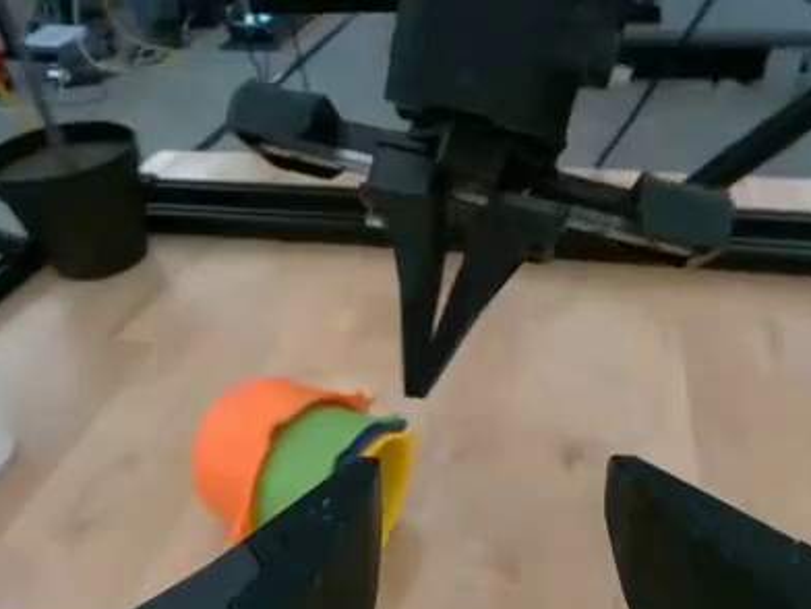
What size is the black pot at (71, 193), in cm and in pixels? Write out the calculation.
Real span ≈ 10.3 cm
Edges: (57, 151), (84, 279)
Span in the image = √((84 - 57)² + (279 - 151)²) = 131 px
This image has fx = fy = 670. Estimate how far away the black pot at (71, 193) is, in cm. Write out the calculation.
Depth = focal length × real span / span in the image = 670 × 10.3 / 131 = 52.7 cm
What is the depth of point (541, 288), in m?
0.530
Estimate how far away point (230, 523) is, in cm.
31.8
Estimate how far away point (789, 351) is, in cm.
45.9
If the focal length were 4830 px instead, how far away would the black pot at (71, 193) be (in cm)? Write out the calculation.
Depth = focal length × real span / span in the image = 4830 × 10.3 / 131 = 379.8 cm
